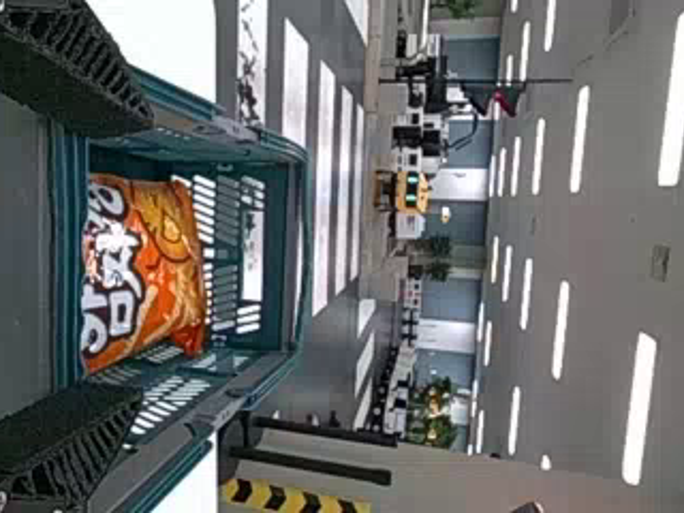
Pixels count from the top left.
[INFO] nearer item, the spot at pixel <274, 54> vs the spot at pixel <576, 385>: spot at pixel <274, 54>
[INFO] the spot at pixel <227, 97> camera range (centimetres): 219
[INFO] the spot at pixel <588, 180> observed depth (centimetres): 584
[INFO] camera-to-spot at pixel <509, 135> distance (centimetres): 918
